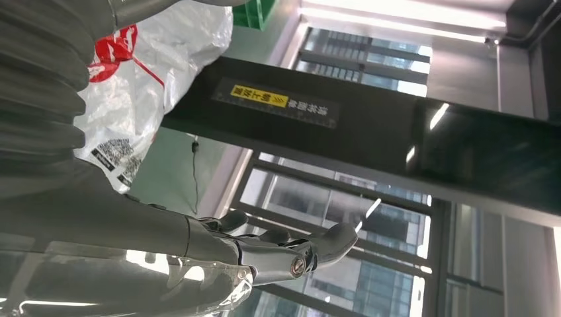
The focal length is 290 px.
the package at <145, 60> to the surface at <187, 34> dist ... 7.4 cm
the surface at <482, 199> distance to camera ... 36.6 cm
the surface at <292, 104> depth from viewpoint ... 43.0 cm
